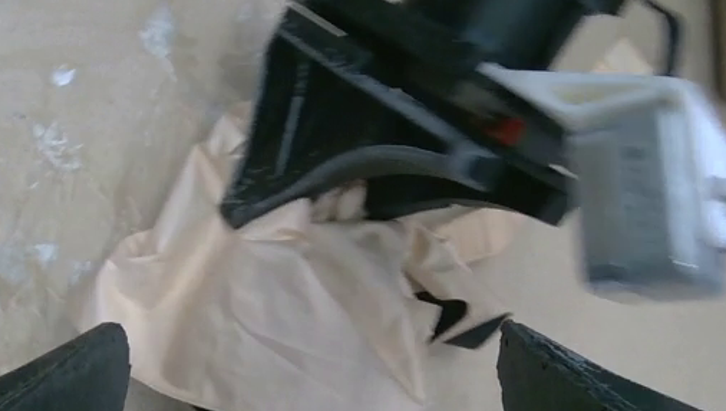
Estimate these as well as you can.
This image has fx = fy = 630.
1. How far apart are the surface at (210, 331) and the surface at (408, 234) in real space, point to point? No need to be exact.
99 millimeters
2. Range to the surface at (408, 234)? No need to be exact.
273 millimeters
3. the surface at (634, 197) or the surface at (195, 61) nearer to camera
The surface at (634, 197)
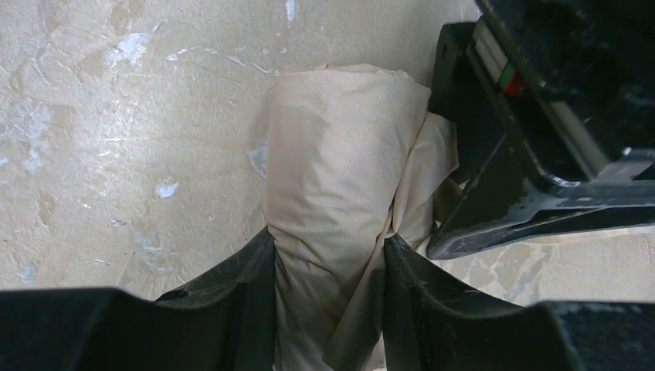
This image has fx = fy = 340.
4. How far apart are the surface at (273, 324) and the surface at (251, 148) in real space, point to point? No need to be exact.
77 millimeters
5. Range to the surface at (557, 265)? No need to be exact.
206 millimeters
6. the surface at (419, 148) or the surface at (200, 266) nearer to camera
The surface at (419, 148)
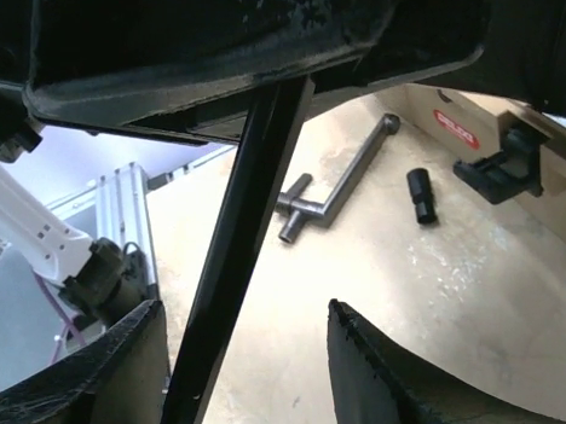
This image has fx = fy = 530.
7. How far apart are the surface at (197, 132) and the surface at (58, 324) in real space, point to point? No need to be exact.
699 millimeters
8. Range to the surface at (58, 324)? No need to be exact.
737 millimeters
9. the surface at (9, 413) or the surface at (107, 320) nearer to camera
The surface at (9, 413)
